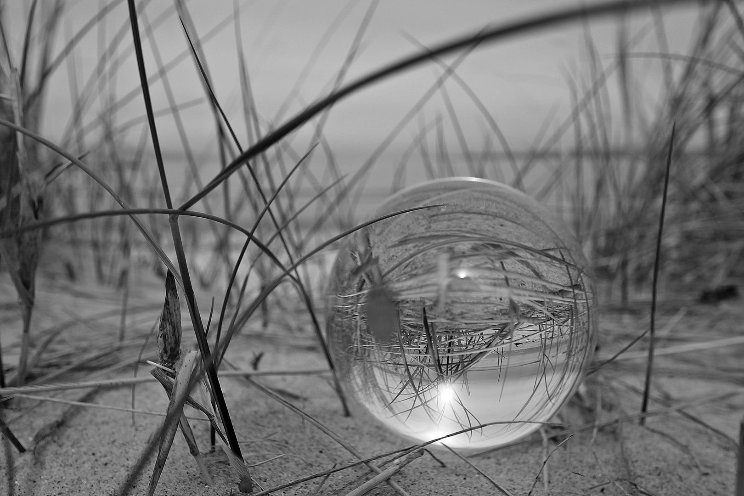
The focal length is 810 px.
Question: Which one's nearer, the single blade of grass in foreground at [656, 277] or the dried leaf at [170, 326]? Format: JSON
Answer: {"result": "dried leaf"}

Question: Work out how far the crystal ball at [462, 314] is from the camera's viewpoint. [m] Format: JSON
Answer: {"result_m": 0.233}

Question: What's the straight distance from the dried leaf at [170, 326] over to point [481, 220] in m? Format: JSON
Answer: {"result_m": 0.101}

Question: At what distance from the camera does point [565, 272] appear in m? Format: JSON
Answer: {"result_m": 0.247}

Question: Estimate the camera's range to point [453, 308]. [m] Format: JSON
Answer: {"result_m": 0.232}

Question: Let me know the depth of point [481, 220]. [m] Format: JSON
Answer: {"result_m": 0.252}

